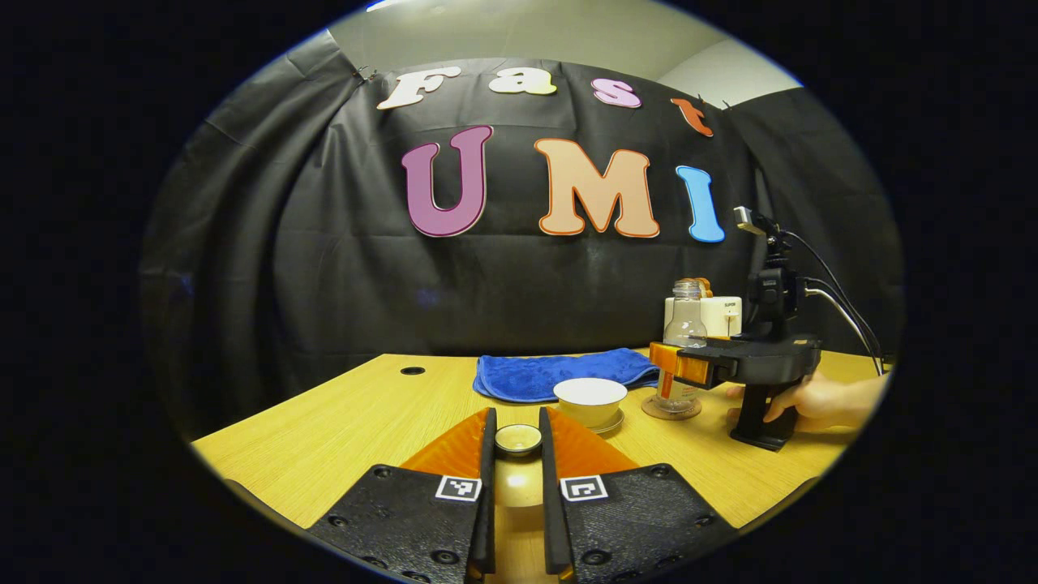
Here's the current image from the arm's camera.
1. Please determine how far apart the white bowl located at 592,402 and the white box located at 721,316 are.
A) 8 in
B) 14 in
B)
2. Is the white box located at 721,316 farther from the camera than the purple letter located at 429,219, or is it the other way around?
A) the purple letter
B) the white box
A)
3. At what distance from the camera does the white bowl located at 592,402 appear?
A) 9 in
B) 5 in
A)
